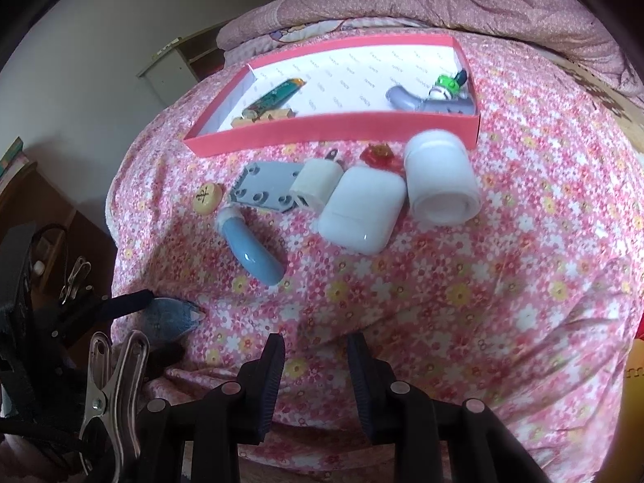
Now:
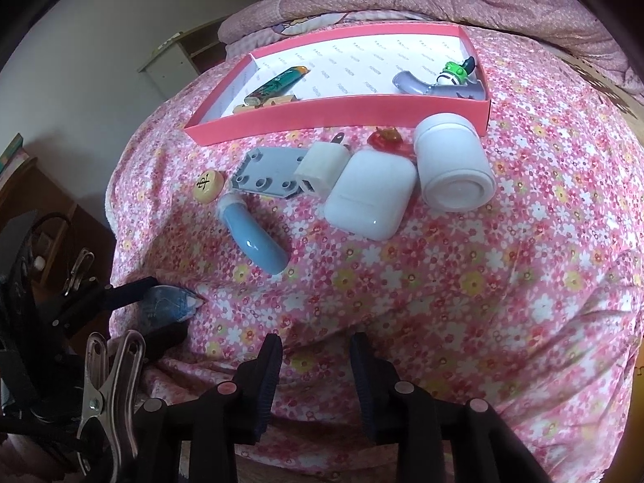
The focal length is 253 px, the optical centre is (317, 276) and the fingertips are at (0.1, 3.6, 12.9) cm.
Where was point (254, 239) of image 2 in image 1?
[251, 252]
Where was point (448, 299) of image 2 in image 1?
[434, 309]
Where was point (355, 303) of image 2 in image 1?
[347, 313]
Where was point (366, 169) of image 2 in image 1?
[357, 185]
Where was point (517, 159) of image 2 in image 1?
[506, 172]
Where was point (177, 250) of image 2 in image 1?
[177, 260]
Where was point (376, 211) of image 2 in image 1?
[366, 226]
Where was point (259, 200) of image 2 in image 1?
[256, 213]
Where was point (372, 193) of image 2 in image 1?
[363, 210]
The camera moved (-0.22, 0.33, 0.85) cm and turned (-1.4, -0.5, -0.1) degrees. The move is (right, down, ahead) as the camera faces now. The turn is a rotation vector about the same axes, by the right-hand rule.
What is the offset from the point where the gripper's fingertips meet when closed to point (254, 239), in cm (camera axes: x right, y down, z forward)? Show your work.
Same point in image 1: (251, 252)
Lens distortion: small
With the camera's turn undone = (251, 252) rotated by (1.4, 0.5, 0.1) degrees = (253, 246)
Shift in y = 246 - 239 = 7 px, too small to triangulate
Estimated depth ≈ 13.9 cm
Right of the camera ≈ -3.6 cm
Down from the camera ≈ -2.1 cm
From the fingertips = (right, down, depth) - fingertips = (-3.6, -2.1, 13.9) - (0.1, 3.6, 12.9) = (-3.7, -5.7, 1.0) cm
Is that point where the fingertips would close? no
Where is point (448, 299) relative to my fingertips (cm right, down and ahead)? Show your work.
Same point in image 1: (434, 309)
Lens distortion: too large to triangulate
Estimated depth ≈ 11.3 cm
Right of the camera ≈ 6.5 cm
Down from the camera ≈ 1.1 cm
From the fingertips = (right, down, depth) - fingertips = (6.5, 1.1, 11.3) - (0.1, 3.6, 12.9) = (6.4, -2.5, -1.6) cm
Is that point where the fingertips would close? no
